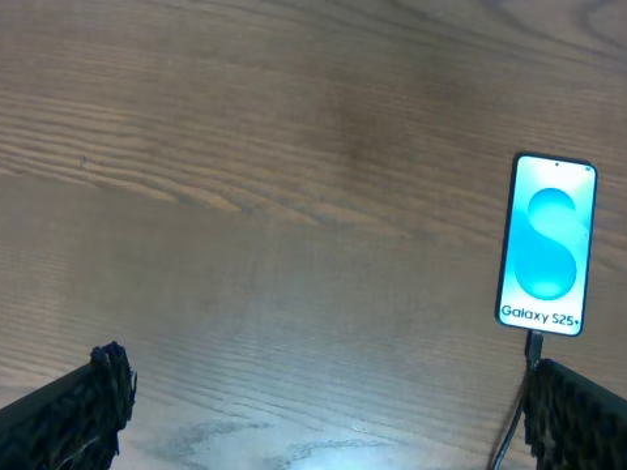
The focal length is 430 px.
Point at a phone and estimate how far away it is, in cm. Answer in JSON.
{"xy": [550, 217], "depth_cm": 38.0}
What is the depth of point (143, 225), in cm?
39.2
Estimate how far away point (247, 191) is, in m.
0.395
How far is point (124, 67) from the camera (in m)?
0.411
